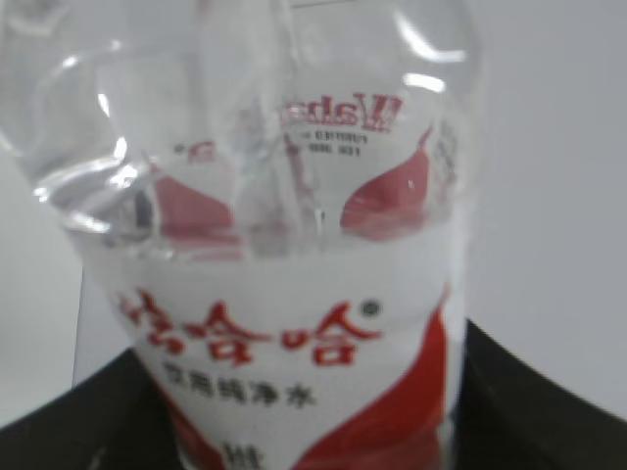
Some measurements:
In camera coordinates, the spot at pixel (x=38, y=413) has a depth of 6.8 cm.
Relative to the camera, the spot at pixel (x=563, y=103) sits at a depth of 30.6 cm.
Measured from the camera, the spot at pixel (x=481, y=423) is 7.2 cm away.
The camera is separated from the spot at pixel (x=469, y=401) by 7.8 cm.
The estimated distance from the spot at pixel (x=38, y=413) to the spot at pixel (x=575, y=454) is 7.0 cm.
